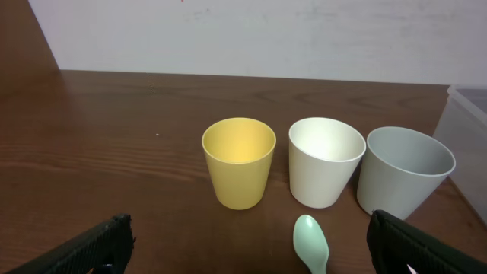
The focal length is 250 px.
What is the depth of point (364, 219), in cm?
27.1
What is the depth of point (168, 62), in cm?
58.7
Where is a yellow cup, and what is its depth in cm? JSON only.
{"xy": [239, 138], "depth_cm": 29.3}
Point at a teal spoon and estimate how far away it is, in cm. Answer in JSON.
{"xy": [310, 243], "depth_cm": 23.8}
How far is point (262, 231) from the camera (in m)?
0.260
